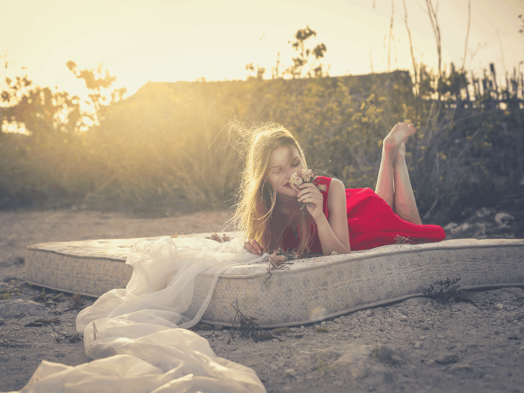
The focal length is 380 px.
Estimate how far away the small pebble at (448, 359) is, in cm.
169.5
